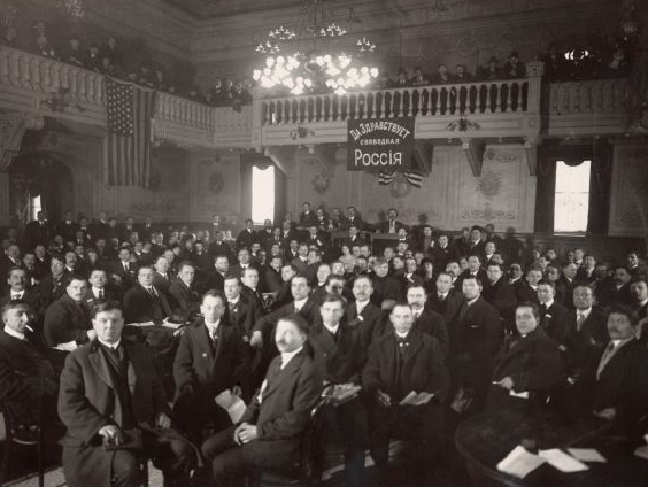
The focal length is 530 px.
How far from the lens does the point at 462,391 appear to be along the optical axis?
4926mm

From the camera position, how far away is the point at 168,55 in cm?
1823

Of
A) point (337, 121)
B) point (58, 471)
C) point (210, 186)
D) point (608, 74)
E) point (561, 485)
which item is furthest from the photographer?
point (210, 186)

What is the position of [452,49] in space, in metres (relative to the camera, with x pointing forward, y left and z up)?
(15.79, -3.81, 5.75)

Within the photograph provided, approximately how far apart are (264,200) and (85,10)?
25.6ft

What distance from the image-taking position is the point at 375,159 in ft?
43.9

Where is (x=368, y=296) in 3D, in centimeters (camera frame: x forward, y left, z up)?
(620, -52, -63)

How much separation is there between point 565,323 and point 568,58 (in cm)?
1049

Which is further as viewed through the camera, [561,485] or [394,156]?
[394,156]

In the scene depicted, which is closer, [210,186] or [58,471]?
[58,471]

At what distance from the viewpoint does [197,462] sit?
157 inches

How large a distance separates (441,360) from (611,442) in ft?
5.16

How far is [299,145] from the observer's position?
15.6m

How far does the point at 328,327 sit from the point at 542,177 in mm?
11465

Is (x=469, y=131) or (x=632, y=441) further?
(x=469, y=131)

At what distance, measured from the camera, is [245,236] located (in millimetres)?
15165

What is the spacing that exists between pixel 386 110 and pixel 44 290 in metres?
9.49

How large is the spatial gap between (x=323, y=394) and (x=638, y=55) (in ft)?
33.1

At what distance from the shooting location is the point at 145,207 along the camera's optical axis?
692 inches

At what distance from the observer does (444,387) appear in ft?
15.0

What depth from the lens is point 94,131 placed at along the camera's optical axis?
48.6 ft

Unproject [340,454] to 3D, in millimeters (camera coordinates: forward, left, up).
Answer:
(4312, -136, -1726)

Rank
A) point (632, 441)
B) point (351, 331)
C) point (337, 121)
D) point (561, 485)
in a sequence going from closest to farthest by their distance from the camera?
point (561, 485), point (632, 441), point (351, 331), point (337, 121)
